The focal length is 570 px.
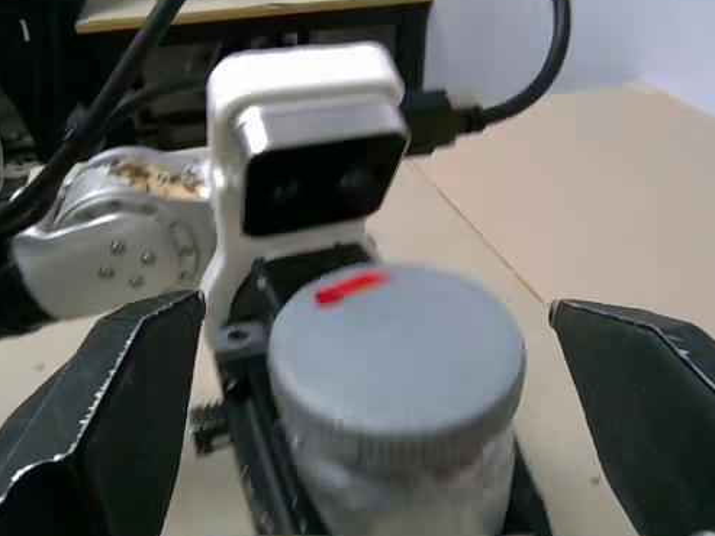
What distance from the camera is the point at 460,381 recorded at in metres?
0.094

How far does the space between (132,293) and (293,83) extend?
0.121m

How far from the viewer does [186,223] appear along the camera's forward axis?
20.7cm

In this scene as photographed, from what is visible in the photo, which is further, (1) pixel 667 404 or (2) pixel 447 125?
(2) pixel 447 125

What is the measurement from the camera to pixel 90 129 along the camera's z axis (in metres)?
0.160

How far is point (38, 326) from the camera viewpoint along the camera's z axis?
0.734ft

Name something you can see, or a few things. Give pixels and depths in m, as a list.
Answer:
- lid (395,344): 0.099 m

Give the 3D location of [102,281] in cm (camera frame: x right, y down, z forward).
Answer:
(-9.4, 0.5, 20.8)

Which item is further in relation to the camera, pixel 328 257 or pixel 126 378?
pixel 328 257

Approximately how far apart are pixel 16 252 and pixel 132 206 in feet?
0.149

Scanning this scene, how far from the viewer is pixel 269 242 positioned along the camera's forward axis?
160mm

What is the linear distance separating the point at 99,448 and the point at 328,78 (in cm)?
9.8

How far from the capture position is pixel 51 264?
20.1 centimetres

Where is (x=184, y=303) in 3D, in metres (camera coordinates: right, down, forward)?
(-0.027, 0.006, 0.089)

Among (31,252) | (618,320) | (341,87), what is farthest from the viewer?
(31,252)

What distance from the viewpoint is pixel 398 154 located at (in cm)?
14.4

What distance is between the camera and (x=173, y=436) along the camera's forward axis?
83 millimetres
